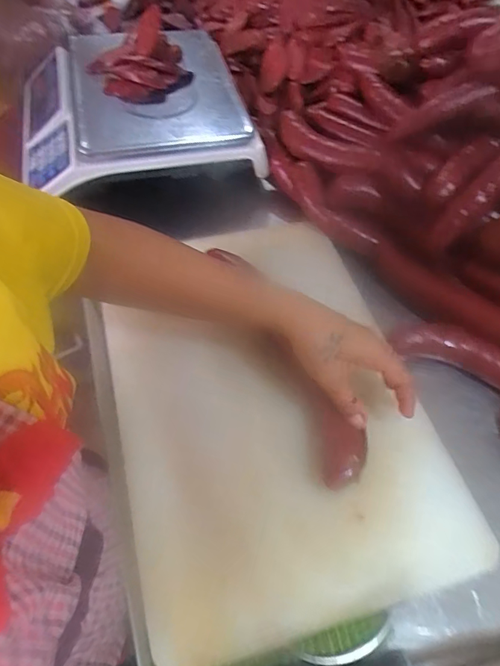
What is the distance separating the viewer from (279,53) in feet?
2.572

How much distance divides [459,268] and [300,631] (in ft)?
1.357

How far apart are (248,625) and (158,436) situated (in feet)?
0.611

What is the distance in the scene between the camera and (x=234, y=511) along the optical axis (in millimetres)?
416

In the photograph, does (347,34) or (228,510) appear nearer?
(228,510)

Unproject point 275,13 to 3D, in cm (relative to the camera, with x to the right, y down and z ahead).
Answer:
(4.6, -57.6, 83.0)

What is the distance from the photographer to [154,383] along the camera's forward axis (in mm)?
485

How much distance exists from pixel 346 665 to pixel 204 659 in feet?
0.351

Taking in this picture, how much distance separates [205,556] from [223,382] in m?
0.163

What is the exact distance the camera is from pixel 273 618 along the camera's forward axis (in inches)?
14.16

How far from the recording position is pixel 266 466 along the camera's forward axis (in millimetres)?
434

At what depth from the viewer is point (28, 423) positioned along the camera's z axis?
24.6cm

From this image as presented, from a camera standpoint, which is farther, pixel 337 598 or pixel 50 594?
pixel 337 598

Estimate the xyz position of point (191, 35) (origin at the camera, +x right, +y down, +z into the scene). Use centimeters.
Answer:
(-9.7, -49.8, 77.1)

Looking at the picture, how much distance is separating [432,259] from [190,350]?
0.308m

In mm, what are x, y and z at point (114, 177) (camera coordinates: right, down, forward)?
(-185, -211, 627)

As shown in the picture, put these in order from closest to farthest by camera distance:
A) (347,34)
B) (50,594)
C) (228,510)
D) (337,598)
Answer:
(50,594) → (337,598) → (228,510) → (347,34)

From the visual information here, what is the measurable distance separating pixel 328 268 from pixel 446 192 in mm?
161

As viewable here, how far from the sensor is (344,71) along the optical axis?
0.680 m

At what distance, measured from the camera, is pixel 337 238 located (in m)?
0.613

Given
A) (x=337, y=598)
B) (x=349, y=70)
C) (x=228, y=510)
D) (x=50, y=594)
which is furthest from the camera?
(x=349, y=70)

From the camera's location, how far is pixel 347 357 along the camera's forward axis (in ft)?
1.269

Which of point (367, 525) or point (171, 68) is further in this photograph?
point (171, 68)
